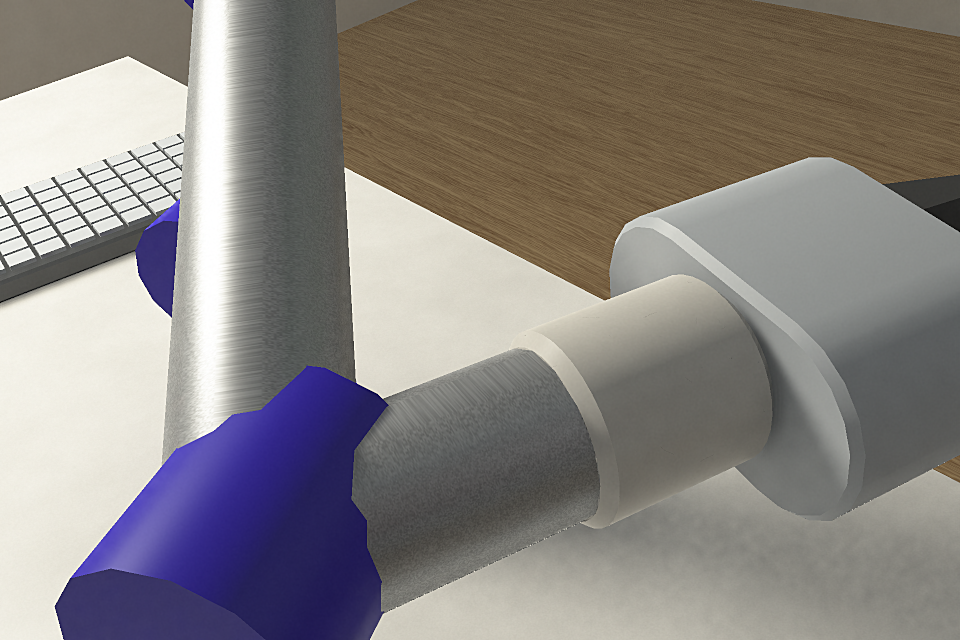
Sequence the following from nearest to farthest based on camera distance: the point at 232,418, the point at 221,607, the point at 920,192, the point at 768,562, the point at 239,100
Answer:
1. the point at 221,607
2. the point at 232,418
3. the point at 239,100
4. the point at 920,192
5. the point at 768,562

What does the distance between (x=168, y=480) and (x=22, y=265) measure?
1.680 feet

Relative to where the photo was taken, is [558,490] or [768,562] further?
[768,562]

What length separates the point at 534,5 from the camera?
3.716 metres

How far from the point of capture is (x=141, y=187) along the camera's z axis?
729 mm

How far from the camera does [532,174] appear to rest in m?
2.676

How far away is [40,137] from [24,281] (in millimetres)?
257

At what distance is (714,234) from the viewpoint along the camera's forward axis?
0.261 m

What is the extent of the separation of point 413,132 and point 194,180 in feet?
9.018

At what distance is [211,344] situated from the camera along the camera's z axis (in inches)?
9.04

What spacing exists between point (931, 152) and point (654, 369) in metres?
2.553

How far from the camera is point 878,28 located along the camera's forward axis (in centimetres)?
318.7

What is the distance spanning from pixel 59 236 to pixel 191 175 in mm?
469

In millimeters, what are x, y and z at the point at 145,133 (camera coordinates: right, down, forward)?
(-267, -149, 850)

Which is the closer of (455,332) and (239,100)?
(239,100)

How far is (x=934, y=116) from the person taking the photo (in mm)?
2679

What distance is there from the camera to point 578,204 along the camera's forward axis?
252.3 centimetres

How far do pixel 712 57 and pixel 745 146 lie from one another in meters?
0.597

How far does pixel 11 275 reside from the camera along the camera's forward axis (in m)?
0.655

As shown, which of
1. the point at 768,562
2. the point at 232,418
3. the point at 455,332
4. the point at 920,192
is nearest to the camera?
the point at 232,418

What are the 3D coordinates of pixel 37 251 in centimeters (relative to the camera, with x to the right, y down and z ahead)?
(-28.0, -4.3, 67.2)

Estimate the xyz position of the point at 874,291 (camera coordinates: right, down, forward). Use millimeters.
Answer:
(90, -6, 242)
